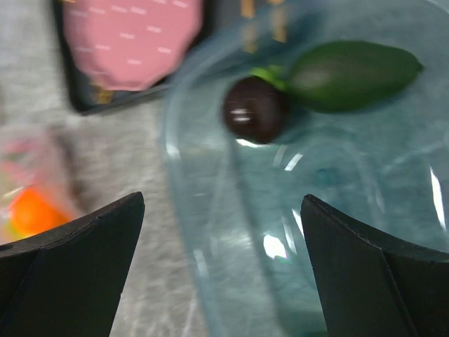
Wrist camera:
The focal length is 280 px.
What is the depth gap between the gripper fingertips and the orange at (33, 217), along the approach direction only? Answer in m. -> 0.095 metres.
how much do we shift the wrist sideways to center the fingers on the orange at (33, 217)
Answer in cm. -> Left 25.4 centimetres.
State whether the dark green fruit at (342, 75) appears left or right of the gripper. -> Right.
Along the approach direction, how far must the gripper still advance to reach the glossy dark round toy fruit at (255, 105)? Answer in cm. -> 11.0 centimetres.
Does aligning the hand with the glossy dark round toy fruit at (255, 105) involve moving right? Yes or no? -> Yes.
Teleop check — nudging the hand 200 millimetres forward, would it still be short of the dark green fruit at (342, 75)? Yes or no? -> No.
